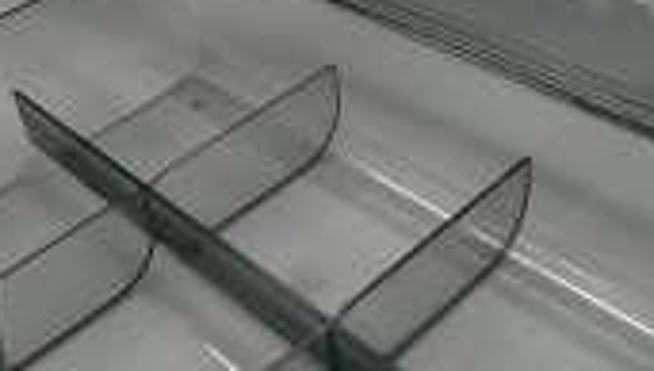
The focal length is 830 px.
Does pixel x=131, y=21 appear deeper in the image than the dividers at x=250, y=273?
yes

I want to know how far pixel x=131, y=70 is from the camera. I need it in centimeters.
The depth is 24.4 cm.

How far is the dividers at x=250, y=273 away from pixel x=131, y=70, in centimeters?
Best guess: 9.9 cm.

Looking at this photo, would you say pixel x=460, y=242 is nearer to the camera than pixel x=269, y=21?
yes

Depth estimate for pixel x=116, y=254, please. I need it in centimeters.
That's 18.7 cm.

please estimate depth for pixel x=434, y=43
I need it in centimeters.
Its depth is about 18.2 cm.

